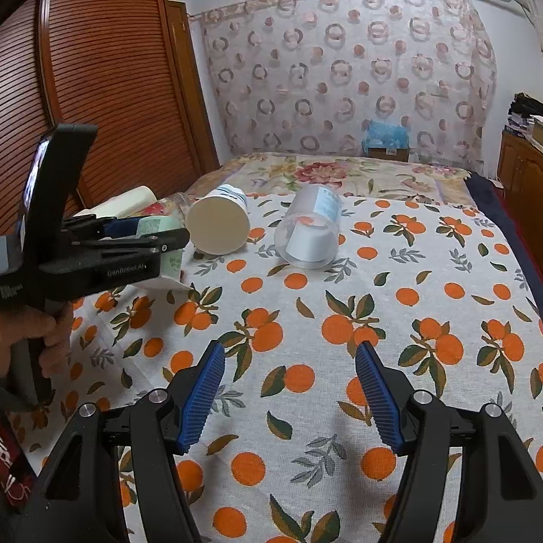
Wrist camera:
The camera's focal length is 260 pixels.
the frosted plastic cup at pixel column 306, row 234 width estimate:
5.3cm.
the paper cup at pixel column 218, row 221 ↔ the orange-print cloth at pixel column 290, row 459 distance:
22.9cm.
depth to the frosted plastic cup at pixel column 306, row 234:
25.4cm.
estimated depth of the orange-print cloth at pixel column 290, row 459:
12.6cm.
